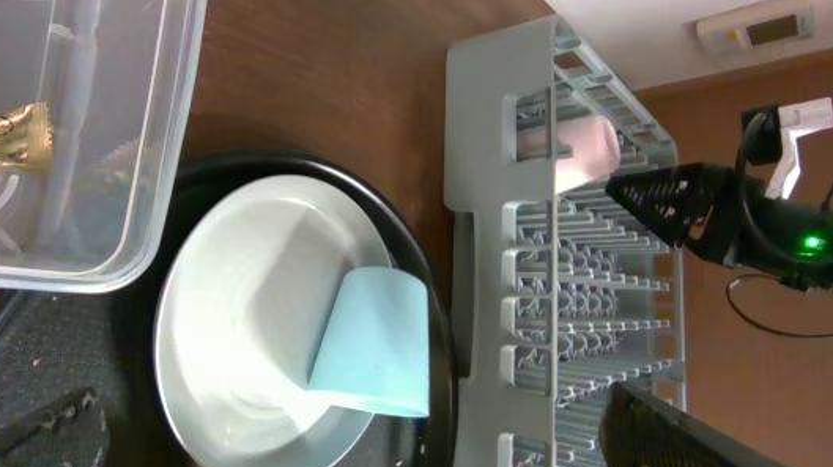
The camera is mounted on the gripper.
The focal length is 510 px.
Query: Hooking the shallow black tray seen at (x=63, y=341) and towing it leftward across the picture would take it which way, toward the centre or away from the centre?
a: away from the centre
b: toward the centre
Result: a
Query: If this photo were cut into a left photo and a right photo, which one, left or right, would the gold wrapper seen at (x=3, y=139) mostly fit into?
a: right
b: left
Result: b
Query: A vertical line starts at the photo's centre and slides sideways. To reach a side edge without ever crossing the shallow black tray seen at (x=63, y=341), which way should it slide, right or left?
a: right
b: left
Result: a
